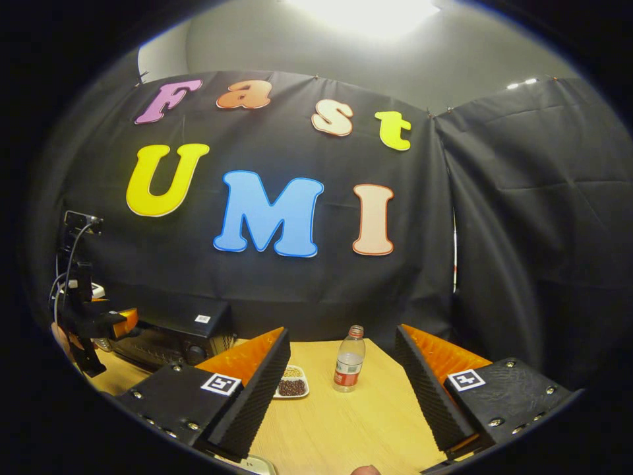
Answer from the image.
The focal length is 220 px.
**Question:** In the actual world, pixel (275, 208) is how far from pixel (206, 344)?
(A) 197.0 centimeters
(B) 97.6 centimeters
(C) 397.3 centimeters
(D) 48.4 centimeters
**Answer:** (D)

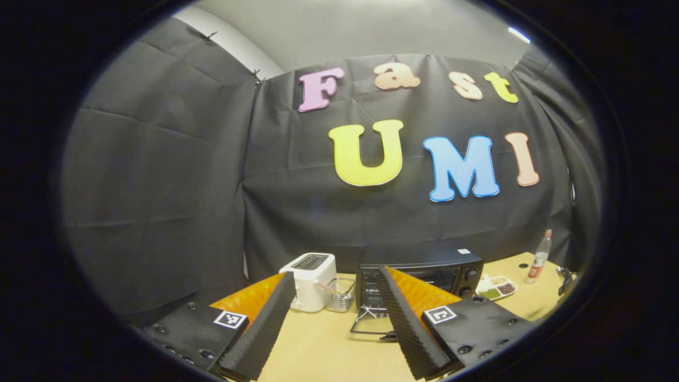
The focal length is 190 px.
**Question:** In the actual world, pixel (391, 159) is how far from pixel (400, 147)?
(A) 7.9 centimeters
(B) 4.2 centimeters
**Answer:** (A)

